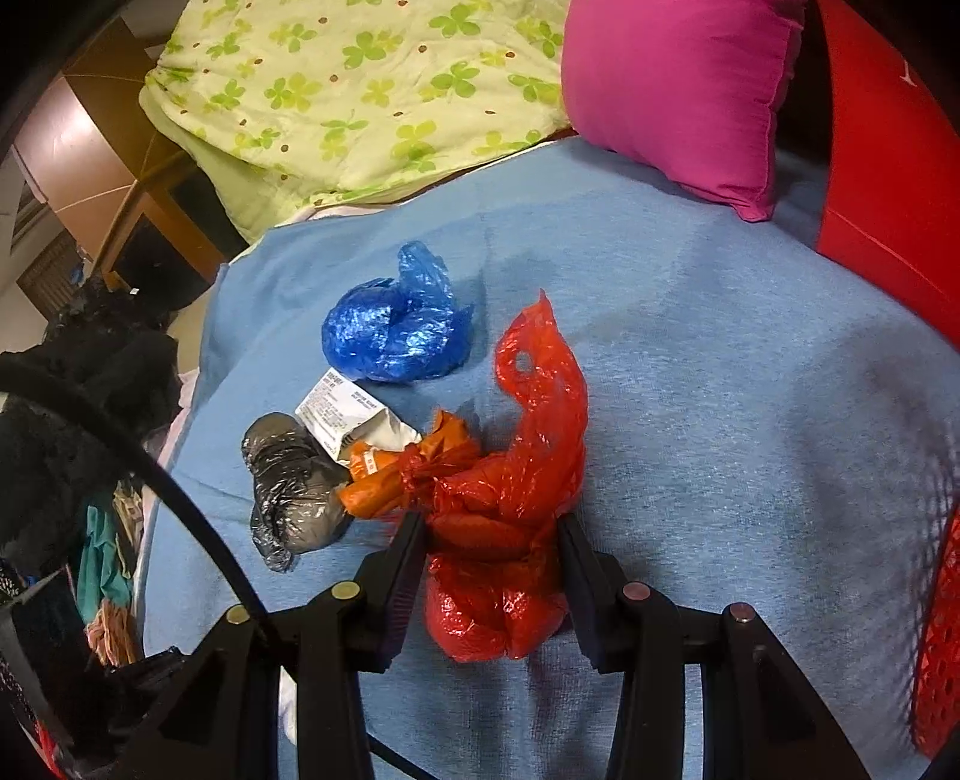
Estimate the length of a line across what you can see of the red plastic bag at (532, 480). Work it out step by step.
Physical size ~ 4.1 cm
Opposite edges: (460, 471), (580, 486)
Size in pixels = sqrt((580 - 460)**2 + (486 - 471)**2) = 121 px
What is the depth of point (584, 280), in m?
0.219
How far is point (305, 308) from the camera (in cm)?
41.8
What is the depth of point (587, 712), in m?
0.103
